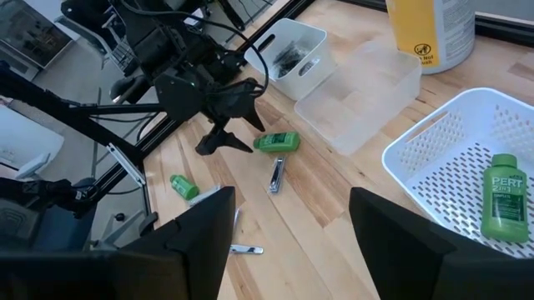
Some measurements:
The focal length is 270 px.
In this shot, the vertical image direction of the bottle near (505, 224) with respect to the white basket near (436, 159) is down.
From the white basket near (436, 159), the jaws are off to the left as seen in the photo.
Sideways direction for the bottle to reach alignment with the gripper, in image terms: left.
